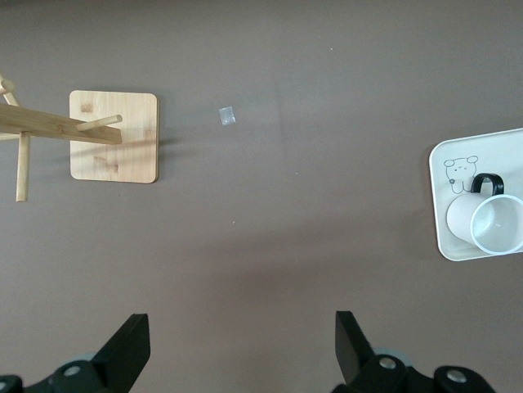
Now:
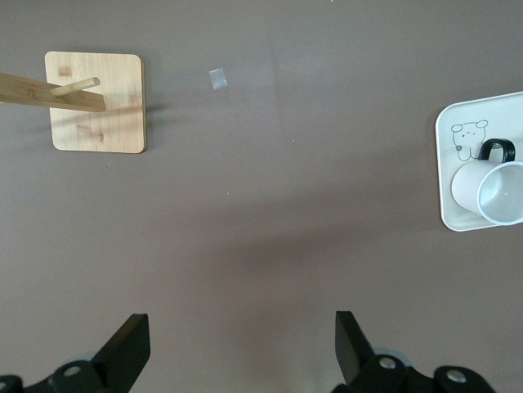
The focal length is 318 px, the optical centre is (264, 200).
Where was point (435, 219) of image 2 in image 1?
[432, 248]
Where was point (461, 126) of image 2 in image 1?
[453, 161]
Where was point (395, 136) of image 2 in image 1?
[392, 170]
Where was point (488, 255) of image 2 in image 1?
[485, 284]
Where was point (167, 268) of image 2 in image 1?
[172, 294]
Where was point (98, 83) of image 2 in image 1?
[120, 119]
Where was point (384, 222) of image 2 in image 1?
[383, 251]
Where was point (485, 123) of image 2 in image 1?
[475, 158]
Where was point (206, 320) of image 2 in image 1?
[209, 347]
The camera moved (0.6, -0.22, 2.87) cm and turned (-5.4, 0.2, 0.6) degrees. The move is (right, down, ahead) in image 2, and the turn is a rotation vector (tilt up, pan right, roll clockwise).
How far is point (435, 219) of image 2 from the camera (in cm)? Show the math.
Match in image 1: (432, 248)
Lens distortion: small
With the camera's turn undone = (432, 248) rotated by (5.4, -0.2, -0.6) degrees = (429, 216)
Parallax in x = 429 - 435 = -6 px, too small to triangulate
Estimated depth: about 55.6 cm
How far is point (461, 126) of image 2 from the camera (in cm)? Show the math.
Match in image 1: (453, 161)
Lens distortion: small
With the camera's turn undone = (453, 161) rotated by (5.4, -0.2, -0.6) degrees = (454, 128)
Parallax in x = 454 - 461 = -7 px, too small to triangulate
Estimated depth: about 52.3 cm
